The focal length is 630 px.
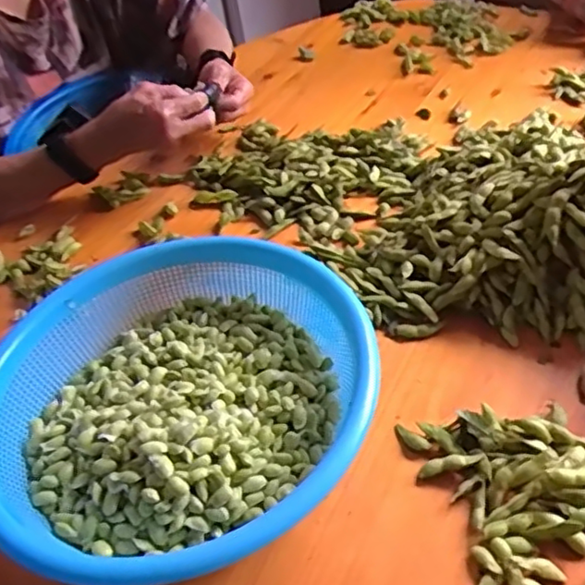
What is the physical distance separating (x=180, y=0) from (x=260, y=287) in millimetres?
665

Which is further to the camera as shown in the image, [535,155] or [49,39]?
[49,39]

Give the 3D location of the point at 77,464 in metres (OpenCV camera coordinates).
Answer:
(-0.151, 0.121, 0.450)

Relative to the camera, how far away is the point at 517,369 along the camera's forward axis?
526mm

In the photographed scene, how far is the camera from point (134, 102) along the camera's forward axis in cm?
71.5

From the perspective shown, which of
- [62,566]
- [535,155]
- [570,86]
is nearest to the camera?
[62,566]

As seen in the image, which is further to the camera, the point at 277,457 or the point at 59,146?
the point at 59,146

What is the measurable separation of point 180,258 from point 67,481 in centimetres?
20.2

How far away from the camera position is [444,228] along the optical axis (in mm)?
605

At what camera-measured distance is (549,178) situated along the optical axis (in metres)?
0.56

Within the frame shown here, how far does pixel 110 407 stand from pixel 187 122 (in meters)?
0.38

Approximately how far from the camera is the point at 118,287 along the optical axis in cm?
54.4

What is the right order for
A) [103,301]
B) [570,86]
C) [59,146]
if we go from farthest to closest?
[570,86] → [59,146] → [103,301]

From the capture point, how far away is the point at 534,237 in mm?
551

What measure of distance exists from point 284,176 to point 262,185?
0.03 metres

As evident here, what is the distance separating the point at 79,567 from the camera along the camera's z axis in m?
0.36

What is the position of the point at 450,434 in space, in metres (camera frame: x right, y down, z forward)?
(0.121, 0.109, 0.481)

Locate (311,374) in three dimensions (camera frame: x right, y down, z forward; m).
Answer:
(0.015, 0.064, 0.493)

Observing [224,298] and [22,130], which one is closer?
[224,298]

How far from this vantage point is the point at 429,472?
0.47 metres

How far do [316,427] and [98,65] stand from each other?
775 mm

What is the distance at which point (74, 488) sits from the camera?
441mm

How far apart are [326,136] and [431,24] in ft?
1.35
